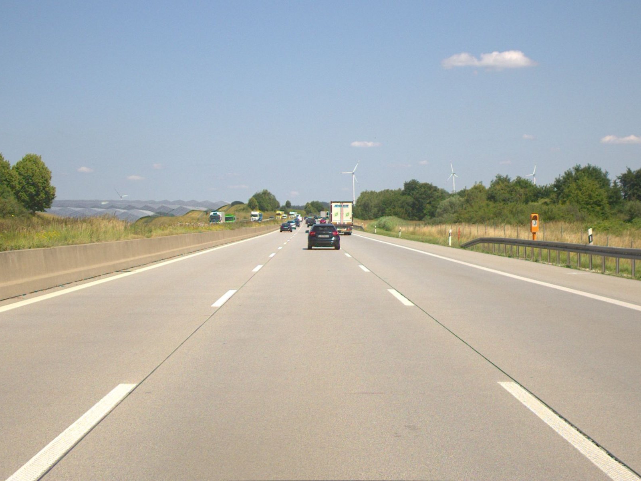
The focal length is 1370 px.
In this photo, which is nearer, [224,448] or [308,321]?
[224,448]

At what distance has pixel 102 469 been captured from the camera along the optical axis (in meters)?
8.35

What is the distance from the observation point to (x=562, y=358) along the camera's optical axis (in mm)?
15118

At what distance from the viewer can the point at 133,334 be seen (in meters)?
18.0

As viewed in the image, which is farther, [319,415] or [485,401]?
[485,401]

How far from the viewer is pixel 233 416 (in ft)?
34.8

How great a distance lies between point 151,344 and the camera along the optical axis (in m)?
16.6

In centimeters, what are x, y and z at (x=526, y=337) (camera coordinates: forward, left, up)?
(1781, -267, -125)

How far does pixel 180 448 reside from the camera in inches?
359

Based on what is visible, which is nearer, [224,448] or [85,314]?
[224,448]

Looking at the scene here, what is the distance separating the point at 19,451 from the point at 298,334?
9255mm

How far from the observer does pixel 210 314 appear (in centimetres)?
2186

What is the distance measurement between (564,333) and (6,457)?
11163 mm

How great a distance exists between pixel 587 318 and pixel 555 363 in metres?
6.88

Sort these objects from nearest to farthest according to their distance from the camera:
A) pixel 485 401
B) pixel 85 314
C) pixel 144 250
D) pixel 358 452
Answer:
pixel 358 452, pixel 485 401, pixel 85 314, pixel 144 250

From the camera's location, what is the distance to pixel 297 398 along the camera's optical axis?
11688 millimetres

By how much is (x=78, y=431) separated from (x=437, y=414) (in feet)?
9.10

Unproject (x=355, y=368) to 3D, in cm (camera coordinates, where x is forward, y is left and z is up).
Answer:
(1399, -36, -130)

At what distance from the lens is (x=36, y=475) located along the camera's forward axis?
815cm

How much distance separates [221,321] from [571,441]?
36.1ft

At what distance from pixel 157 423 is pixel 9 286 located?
16.5 metres

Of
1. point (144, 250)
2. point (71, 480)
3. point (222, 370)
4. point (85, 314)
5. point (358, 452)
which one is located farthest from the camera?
point (144, 250)

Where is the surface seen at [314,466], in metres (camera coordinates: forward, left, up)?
(8.47, 0.04, -1.39)
